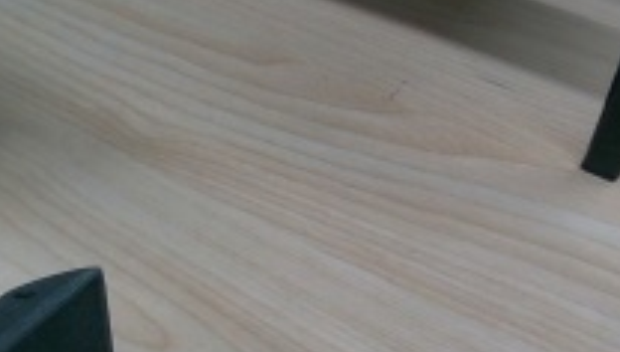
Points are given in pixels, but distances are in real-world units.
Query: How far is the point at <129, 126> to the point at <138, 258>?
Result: 0.042 metres
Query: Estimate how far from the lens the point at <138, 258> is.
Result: 0.117 metres
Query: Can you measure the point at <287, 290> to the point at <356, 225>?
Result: 0.024 metres
